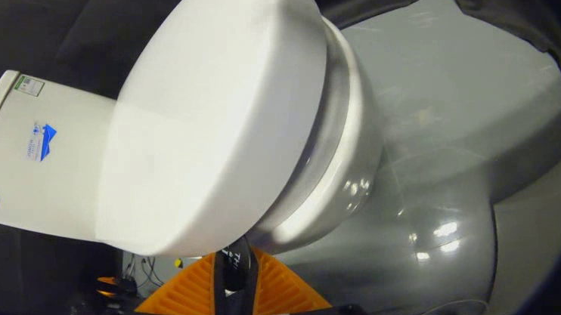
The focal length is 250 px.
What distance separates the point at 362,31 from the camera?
0.453 meters

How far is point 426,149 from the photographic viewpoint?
1.110 ft

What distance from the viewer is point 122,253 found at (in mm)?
997

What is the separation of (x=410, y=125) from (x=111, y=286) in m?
1.406

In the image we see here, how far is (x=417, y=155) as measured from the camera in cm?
34.7

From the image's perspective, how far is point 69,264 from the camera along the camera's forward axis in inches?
29.08

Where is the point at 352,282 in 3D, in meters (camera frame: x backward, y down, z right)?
(-0.351, 0.235, 0.130)

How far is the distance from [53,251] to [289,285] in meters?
1.243

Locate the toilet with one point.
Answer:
[348,158]

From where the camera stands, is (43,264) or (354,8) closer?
(354,8)

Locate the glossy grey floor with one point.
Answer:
(461, 97)

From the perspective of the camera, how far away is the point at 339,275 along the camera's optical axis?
370mm

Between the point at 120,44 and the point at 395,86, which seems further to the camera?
the point at 120,44

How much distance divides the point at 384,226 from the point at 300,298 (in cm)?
31.0

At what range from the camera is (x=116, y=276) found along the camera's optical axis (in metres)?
0.934

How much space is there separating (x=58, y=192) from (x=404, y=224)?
553mm

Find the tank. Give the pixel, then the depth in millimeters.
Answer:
[38, 150], 261 millimeters

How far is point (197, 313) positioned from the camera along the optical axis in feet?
0.242

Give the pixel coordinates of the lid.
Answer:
(212, 112)

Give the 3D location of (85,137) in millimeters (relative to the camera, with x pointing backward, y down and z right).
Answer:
(-334, -39, -338)
